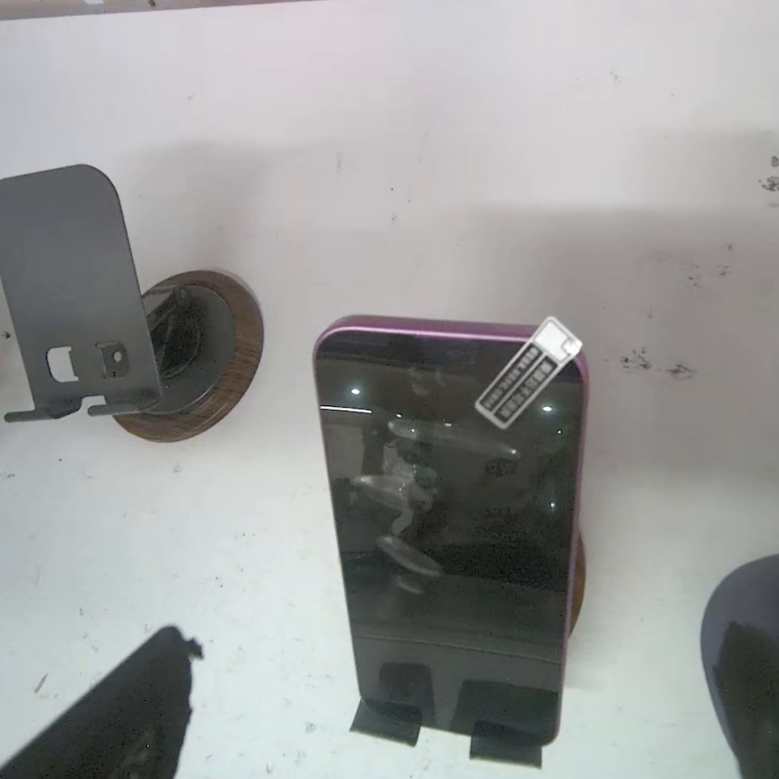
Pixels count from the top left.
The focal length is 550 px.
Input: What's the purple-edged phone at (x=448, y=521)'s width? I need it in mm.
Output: 73
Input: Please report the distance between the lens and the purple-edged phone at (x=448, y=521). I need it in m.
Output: 0.154
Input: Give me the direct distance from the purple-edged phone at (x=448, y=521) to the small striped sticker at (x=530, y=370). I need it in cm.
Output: 5.2
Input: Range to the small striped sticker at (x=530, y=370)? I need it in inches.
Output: 5.1
